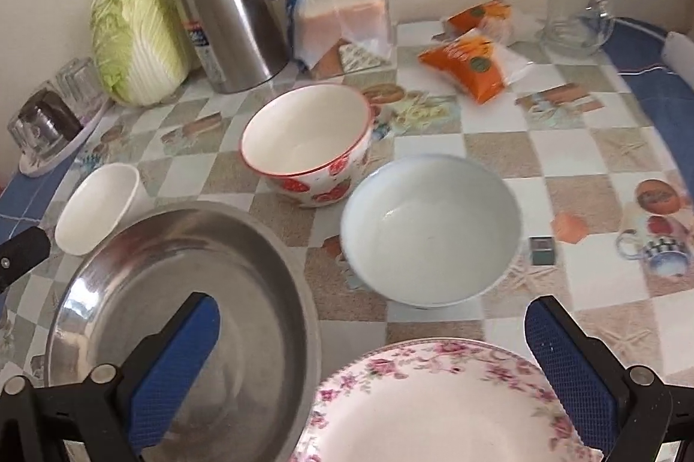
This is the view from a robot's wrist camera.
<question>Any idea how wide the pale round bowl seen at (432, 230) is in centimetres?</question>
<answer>About 11.5 centimetres.</answer>
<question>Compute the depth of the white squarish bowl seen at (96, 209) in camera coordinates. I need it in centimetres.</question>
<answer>About 32.6 centimetres.</answer>
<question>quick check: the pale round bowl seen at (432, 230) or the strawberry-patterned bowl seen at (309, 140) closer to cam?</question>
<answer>The pale round bowl.</answer>
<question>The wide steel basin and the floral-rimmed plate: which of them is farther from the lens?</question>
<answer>The wide steel basin.</answer>
